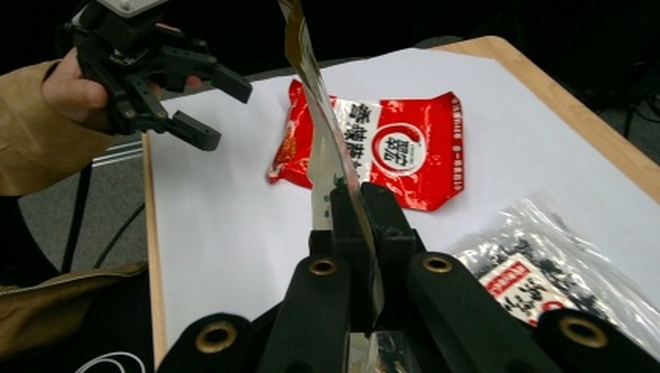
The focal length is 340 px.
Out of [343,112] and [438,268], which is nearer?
[438,268]

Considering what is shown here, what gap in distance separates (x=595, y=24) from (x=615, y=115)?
40.8 cm

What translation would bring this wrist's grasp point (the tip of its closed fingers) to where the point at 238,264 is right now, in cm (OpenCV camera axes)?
(-9.4, 6.8, 20.7)

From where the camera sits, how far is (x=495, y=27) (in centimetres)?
137.5

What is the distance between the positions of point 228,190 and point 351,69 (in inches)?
10.31

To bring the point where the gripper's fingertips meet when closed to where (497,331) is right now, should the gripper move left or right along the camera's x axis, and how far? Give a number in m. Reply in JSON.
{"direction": "right", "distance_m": 0.017}

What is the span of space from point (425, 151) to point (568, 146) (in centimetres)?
18.1

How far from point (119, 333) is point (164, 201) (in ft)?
0.493

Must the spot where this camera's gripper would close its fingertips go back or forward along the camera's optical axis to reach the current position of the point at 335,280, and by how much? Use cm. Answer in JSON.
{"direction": "back", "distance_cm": 4.7}

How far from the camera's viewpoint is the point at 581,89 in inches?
56.54

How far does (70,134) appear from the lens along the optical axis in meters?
0.289

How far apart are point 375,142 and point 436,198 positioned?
0.100 m

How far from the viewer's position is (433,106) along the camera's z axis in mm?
418

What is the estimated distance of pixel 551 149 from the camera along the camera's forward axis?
406 millimetres

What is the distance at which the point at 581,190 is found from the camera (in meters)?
0.371

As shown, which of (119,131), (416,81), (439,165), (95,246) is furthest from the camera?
(95,246)

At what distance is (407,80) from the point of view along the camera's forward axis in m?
0.484

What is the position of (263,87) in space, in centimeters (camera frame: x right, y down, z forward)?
(-9.1, -13.8, 47.0)

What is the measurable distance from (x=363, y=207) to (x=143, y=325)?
37.8cm

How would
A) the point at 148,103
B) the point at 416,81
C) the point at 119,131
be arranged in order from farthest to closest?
the point at 416,81
the point at 119,131
the point at 148,103

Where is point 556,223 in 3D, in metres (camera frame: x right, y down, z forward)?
(0.228, 0.037, 0.337)

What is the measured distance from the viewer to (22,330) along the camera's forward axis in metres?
0.289

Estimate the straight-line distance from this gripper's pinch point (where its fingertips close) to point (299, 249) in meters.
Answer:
0.225

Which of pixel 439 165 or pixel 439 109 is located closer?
pixel 439 165

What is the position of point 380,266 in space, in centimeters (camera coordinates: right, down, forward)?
(1.2, 1.8, 7.7)

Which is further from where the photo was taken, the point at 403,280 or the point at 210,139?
the point at 210,139

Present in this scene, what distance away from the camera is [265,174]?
0.381m
